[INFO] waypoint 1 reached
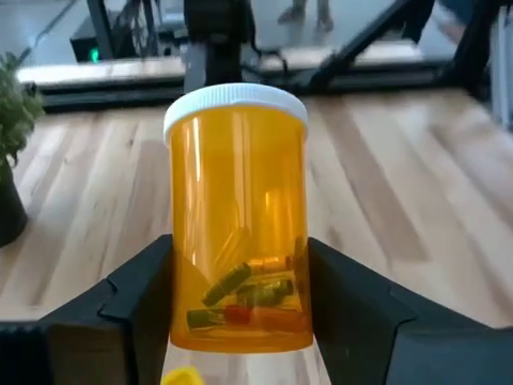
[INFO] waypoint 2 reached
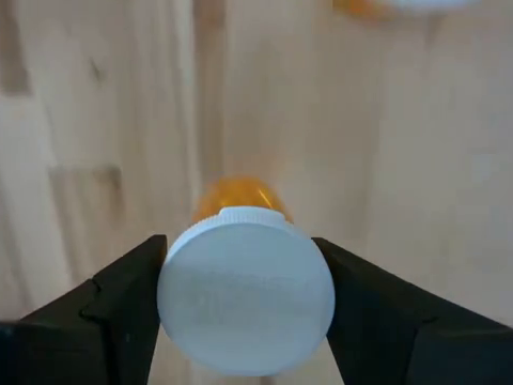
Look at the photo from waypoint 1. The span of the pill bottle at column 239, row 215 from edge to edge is four centimetres.
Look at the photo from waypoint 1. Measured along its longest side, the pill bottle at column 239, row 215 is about seven centimetres.
